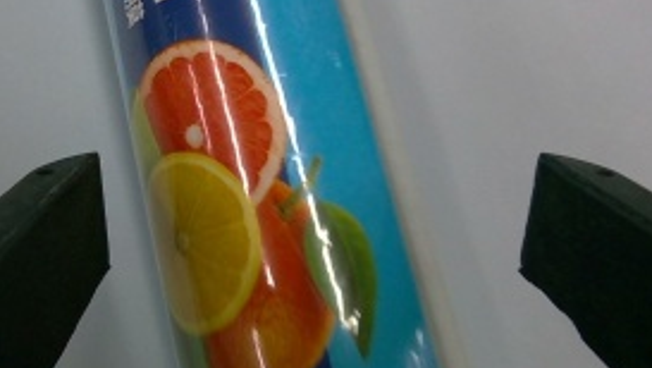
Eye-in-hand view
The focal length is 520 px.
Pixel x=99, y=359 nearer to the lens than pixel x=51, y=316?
no
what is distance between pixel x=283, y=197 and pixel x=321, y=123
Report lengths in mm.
16mm
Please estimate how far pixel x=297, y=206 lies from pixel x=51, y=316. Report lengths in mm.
42mm
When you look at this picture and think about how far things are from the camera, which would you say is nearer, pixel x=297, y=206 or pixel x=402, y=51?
pixel x=297, y=206
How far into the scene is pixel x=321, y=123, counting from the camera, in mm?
95mm
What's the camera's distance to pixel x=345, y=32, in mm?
105mm
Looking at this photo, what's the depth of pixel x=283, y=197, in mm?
90mm
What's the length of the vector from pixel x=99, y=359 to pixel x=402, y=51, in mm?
125mm
